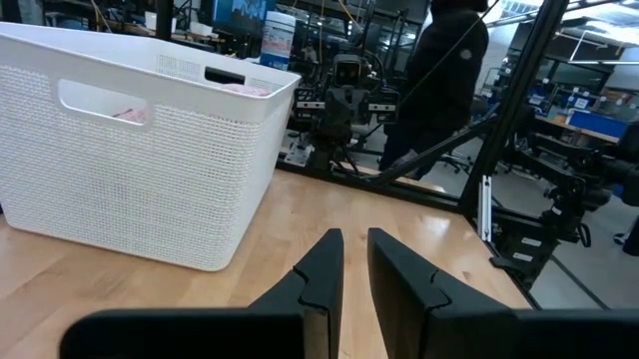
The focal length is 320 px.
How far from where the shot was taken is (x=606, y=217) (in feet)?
14.079

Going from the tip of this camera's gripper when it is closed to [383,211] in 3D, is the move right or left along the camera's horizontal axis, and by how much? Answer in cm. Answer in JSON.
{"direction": "right", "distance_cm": 11.7}

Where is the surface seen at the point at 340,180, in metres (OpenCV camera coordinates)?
(0.043, -0.004, 0.756)

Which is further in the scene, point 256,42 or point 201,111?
point 256,42

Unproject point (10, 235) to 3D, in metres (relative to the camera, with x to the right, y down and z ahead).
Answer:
(-0.351, 0.060, 0.360)

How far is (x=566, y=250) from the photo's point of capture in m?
3.023

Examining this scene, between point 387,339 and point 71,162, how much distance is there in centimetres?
37.6

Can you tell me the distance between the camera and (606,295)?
241.4cm

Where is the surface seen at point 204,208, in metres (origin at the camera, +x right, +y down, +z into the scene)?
(-0.124, 0.028, 0.339)

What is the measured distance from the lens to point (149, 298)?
0.329 meters

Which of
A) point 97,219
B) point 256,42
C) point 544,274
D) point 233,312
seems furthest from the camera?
point 544,274

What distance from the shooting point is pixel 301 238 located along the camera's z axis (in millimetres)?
501

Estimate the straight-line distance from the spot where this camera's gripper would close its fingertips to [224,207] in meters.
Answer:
0.260

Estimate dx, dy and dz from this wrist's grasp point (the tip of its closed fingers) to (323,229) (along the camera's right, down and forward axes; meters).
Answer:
(-0.007, 0.060, 0.434)

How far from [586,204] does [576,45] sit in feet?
18.500

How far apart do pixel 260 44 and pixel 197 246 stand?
1.121 meters

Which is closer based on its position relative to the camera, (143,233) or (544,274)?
(143,233)

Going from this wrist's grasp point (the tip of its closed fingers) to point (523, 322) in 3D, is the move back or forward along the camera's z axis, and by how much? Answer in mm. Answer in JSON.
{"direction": "back", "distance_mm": 75}

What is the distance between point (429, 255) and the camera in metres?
0.547

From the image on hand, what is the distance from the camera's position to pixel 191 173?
12.63 inches

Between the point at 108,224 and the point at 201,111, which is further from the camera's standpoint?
the point at 108,224

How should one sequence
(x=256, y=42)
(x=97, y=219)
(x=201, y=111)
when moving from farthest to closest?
(x=256, y=42), (x=97, y=219), (x=201, y=111)

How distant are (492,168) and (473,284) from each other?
0.328 m

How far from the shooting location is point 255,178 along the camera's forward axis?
39.3 cm

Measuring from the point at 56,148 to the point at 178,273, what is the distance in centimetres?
18.0

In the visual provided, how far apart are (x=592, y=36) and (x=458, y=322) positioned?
652.0cm

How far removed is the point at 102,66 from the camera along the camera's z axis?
0.282 m
